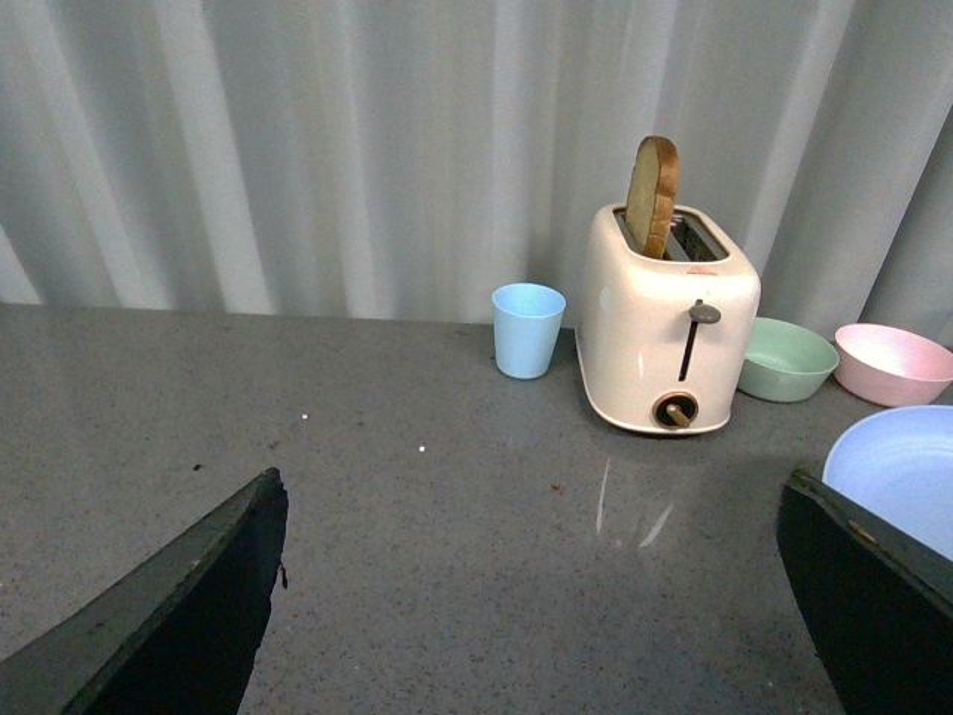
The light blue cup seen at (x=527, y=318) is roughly 65 mm across.
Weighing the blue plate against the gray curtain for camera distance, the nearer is the blue plate.
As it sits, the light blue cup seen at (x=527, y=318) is 82 mm tall.
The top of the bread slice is 246 mm above the table.
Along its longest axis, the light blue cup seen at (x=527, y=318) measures 108 mm.
